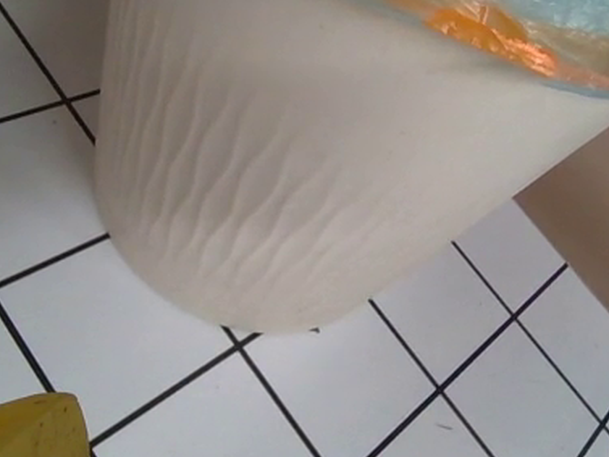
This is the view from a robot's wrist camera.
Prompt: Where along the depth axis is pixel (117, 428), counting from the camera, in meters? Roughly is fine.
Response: It's about 0.34 meters away.

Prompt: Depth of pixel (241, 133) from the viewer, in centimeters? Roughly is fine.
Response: Looks like 23 centimeters.

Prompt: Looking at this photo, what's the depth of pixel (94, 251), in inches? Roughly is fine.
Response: Approximately 15 inches.

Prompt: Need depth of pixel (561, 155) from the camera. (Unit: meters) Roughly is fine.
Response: That's 0.24 meters.

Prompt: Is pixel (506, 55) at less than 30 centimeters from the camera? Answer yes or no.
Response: Yes

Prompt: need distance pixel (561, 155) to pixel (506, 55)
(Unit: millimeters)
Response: That's roughly 98 millimeters.

